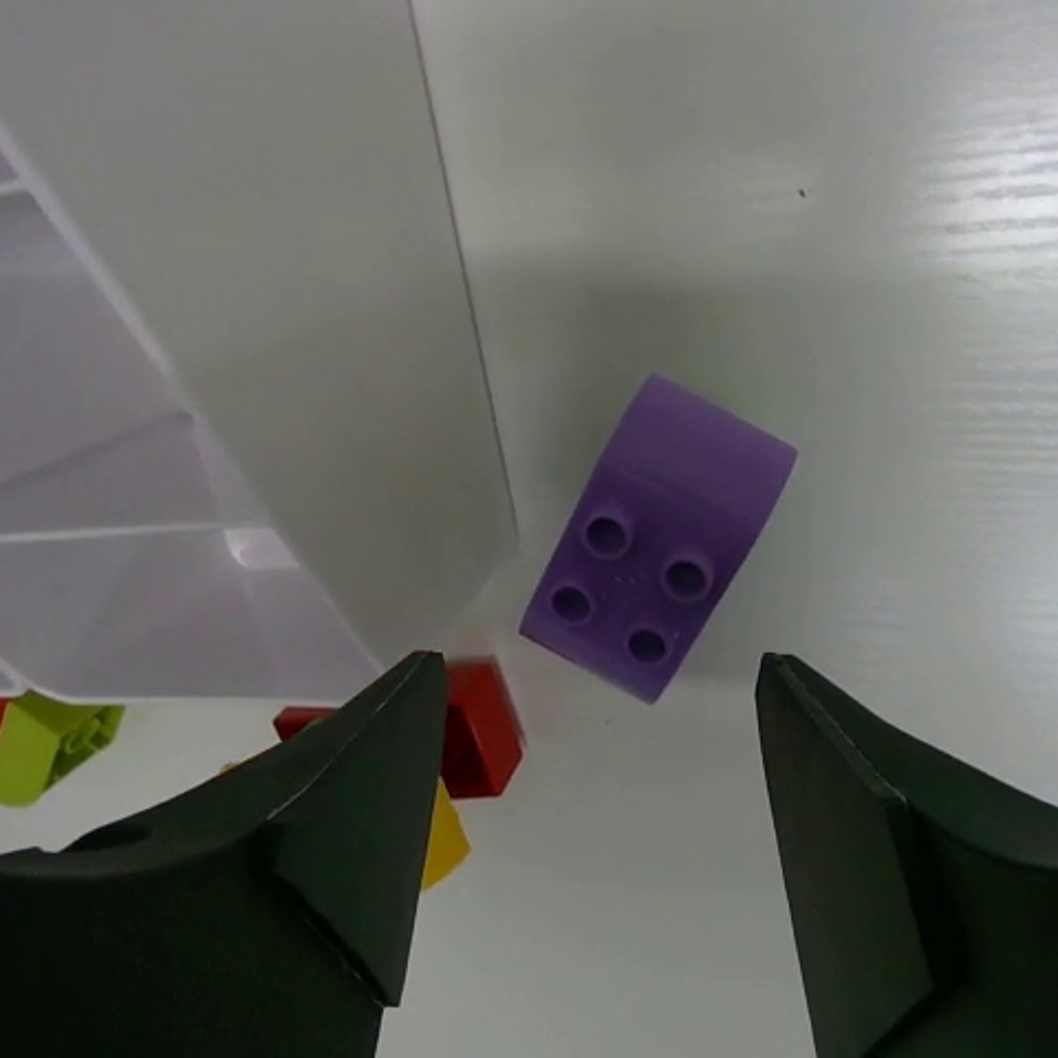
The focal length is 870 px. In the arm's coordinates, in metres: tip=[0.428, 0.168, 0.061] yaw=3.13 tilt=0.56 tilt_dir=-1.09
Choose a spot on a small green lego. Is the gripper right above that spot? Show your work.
Small green lego: at (49, 737)
Where the gripper would land: (623, 625)
Gap right in the image ≈ -0.188 m
Gap up in the image ≈ -0.077 m
Image right, in the arm's axes = (cos(yaw), sin(yaw)) = (cos(3.13), sin(3.13)) = (-1.000, 0.012)
Image up, in the arm's axes = (-sin(yaw), cos(yaw)) = (-0.012, -1.000)
Move = gap right × image right + gap up × image up = -0.188 × (-1.000, 0.012) + (-0.077) × (-0.012, -1.000) = (0.189, 0.075) m
Target = tip + move = (0.428, 0.168) + (0.189, 0.075) = (0.617, 0.243) m
Length of the move = √(0.189² + 0.075²) = 0.203 m
Lined up (within 0.02 m)? 0.203 ≥ 0.02, so no
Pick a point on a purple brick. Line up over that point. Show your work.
Purple brick: at (684, 486)
Where the gripper would land: (623, 625)
Gap right in the image ≈ 0.010 m
Gap up in the image ≈ 0.027 m
Image right, in the arm's axes = (cos(yaw), sin(yaw)) = (cos(3.13), sin(3.13)) = (-1.000, 0.012)
Image up, in the arm's axes = (-sin(yaw), cos(yaw)) = (-0.012, -1.000)
Move = gap right × image right + gap up × image up = 0.010 × (-1.000, 0.012) + 0.027 × (-0.012, -1.000) = (-0.010, -0.027) m
Target = tip + move = (0.428, 0.168) + (-0.010, -0.027) = (0.418, 0.141) m
Length of the move = √((-0.010)² + (-0.027)²) = 0.029 m
Already lined up (within 0.02 m)? 0.029 ≥ 0.02, so no
